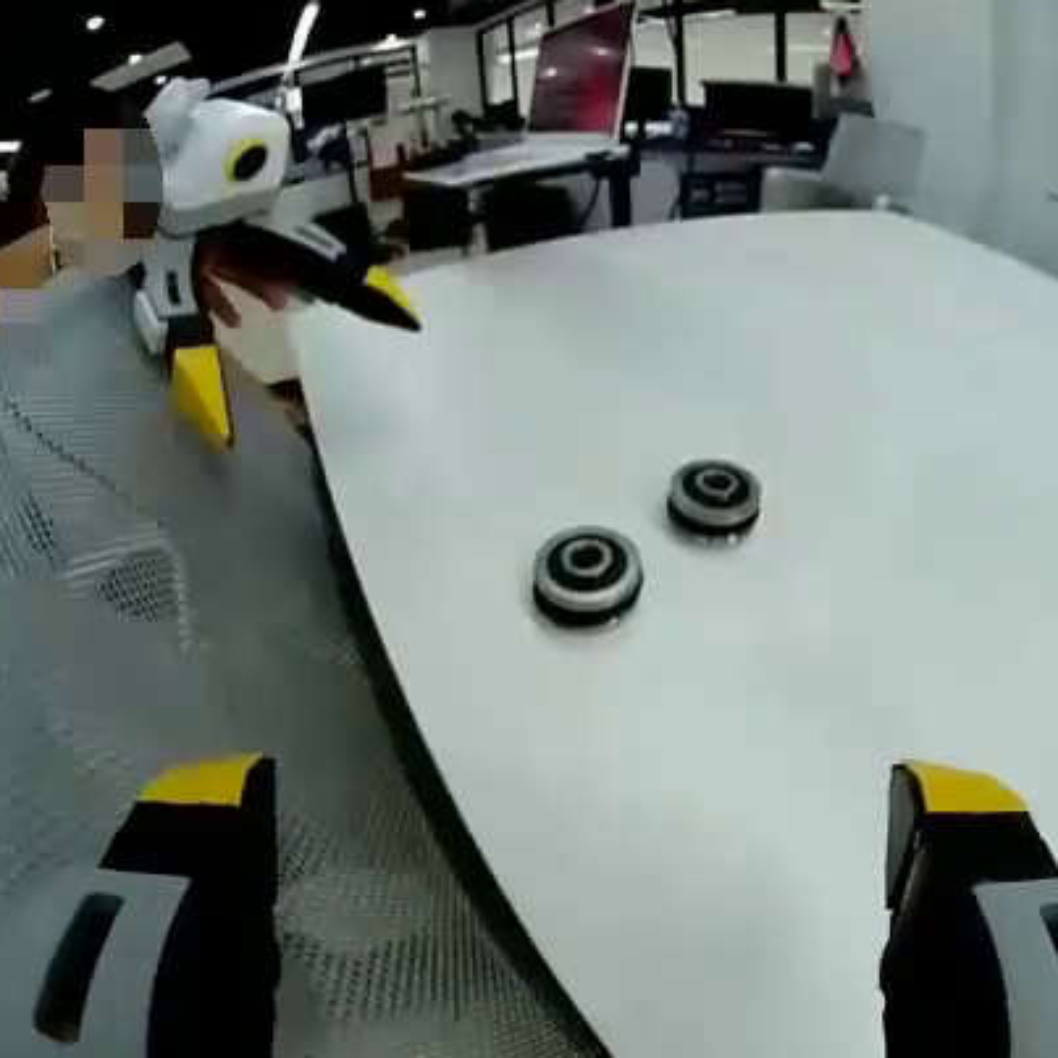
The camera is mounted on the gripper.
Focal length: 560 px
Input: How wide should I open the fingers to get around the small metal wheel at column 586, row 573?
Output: I'd put it at 0.041 m.
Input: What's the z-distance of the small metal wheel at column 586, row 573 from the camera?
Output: The small metal wheel at column 586, row 573 sits about 0.208 m away.
